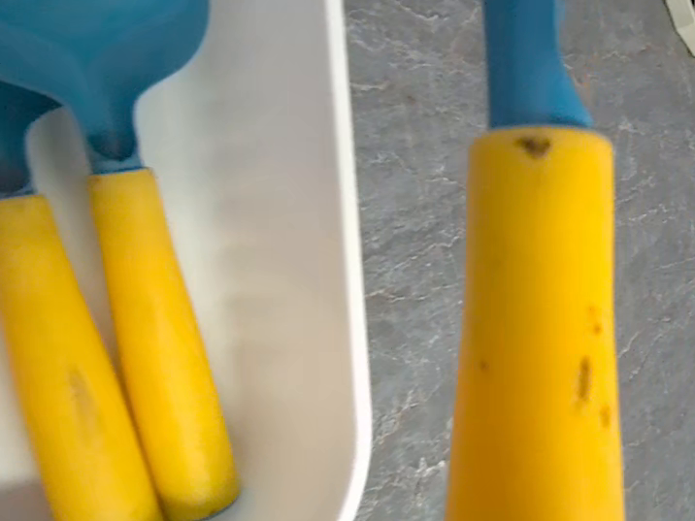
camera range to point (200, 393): 21cm
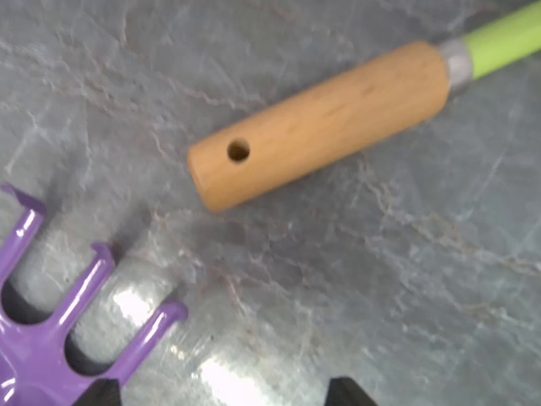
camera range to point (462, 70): 11cm
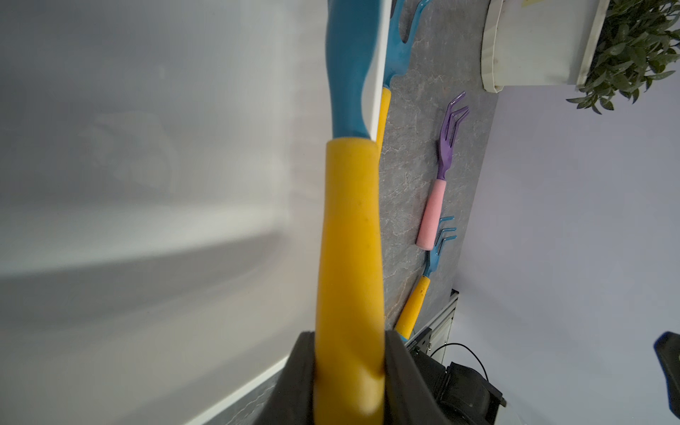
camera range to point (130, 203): 11cm
